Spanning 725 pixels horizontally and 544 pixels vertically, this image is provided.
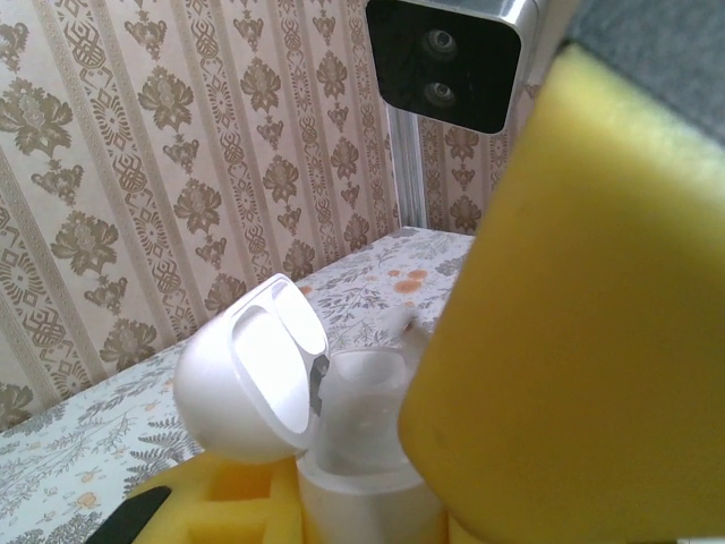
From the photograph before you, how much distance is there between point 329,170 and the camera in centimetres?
74.5

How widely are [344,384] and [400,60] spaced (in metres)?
0.085

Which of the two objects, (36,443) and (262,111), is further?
(262,111)

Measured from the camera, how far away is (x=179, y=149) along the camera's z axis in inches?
21.75

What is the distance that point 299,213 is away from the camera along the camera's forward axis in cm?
71.4

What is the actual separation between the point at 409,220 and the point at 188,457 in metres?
0.633

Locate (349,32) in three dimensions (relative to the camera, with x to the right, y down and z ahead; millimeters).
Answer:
(-28, -396, 723)

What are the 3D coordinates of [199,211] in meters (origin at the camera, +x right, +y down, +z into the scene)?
(-0.222, -0.082, 0.587)

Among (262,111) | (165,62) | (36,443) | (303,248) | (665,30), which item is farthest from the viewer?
(303,248)

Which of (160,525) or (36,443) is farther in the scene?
(36,443)

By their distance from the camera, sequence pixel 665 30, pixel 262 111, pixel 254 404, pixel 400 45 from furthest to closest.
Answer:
pixel 262 111 → pixel 400 45 → pixel 254 404 → pixel 665 30

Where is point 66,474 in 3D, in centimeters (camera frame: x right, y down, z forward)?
(-26.8, 18.0, 39.0)

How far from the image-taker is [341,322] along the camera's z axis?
1.874 ft

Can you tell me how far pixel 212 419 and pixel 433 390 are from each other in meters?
0.033

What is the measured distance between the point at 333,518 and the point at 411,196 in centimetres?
85.5

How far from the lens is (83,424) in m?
0.452

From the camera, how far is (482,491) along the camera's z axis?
37mm

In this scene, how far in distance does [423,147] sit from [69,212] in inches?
23.46

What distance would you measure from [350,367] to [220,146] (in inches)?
22.24

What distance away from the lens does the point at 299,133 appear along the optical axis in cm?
68.7

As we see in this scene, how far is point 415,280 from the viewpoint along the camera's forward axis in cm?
65.6

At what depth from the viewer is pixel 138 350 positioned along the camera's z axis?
55.7 cm

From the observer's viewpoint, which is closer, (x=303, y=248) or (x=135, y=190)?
(x=135, y=190)
